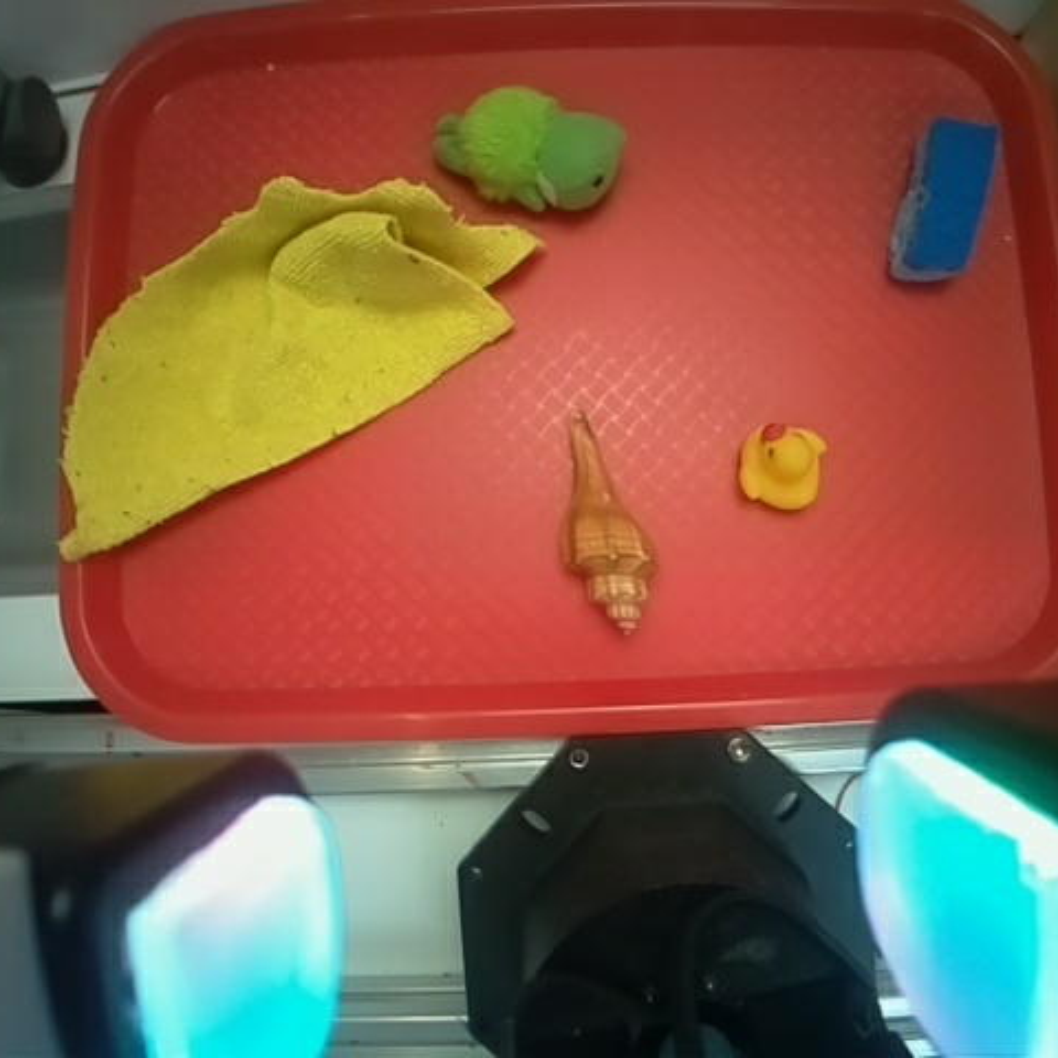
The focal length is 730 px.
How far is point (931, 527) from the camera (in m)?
0.29
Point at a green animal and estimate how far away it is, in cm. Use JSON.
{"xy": [525, 148], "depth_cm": 26.9}
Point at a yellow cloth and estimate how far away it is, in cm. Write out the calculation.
Location: (270, 353)
Opposite edges: (208, 237), (326, 444)
Size in pixels = sqrt((326 - 208)**2 + (444 - 237)**2) = 238 px
Actual size ~ 8.6 cm
Depth = focal length * actual size / size in pixels = 730 * 8.6 / 238 = 26.4 cm
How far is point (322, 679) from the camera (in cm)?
28.0
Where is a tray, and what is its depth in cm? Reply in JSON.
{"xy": [598, 660], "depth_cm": 28.2}
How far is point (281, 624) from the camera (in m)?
0.28
